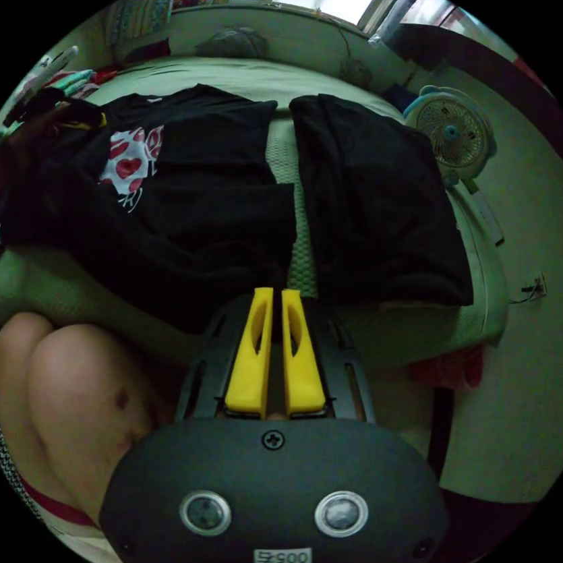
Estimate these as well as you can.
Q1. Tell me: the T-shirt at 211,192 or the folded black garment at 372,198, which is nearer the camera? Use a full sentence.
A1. Between the folded black garment at 372,198 and the T-shirt at 211,192, the nearer to the camera turns out to be the folded black garment.

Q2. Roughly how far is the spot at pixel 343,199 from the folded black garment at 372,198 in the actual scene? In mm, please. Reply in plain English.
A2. Straight-line distance, the spot at pixel 343,199 to the folded black garment at 372,198: 26 mm.

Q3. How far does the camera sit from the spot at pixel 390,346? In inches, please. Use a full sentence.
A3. The z-distance from the camera to the spot at pixel 390,346 is 8.6 in.

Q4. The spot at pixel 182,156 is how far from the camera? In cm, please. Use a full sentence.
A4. The depth of the spot at pixel 182,156 is 20.7 cm.

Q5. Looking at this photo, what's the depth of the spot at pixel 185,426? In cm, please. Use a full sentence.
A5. The estimated depth of the spot at pixel 185,426 from the camera is 4.2 cm.

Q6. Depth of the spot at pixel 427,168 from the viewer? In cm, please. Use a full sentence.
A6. The distance between the lens and the spot at pixel 427,168 is 22.6 cm.

